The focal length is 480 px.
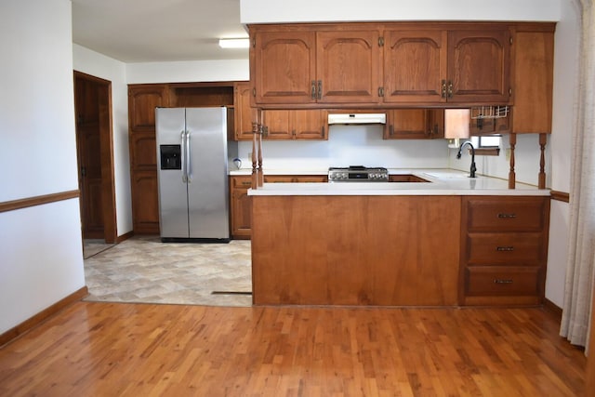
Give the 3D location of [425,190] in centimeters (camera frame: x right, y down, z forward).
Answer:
(92, -6, 347)

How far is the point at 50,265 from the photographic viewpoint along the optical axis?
3373mm

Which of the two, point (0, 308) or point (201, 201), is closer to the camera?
point (0, 308)

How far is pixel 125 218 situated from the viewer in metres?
6.20

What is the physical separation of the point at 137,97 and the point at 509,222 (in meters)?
4.78

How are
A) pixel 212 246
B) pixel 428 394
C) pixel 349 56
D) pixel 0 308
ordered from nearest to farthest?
pixel 428 394
pixel 0 308
pixel 349 56
pixel 212 246

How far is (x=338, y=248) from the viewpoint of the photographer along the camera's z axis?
3488 millimetres

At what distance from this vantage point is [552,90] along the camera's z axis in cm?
340

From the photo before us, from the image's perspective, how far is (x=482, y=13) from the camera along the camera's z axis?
10.9 ft

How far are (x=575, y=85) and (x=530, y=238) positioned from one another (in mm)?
1122

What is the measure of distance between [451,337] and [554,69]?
78.8 inches

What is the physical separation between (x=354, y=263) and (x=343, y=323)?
46 cm

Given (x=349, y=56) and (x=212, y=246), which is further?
(x=212, y=246)

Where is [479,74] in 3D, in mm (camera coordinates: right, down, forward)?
(1287, -875, 3428)

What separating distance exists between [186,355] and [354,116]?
3.87m

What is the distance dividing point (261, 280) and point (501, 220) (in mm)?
1770

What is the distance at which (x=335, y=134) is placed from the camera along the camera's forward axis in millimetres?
6383

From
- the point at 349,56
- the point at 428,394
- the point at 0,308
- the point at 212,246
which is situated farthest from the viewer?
the point at 212,246

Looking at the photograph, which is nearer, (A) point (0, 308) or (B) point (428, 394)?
(B) point (428, 394)

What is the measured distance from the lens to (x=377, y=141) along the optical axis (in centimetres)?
636

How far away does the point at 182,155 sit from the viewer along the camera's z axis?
5820mm

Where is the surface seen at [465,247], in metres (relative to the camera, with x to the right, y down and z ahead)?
(1.20, 0.35, 3.45)

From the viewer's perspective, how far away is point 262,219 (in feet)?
11.5
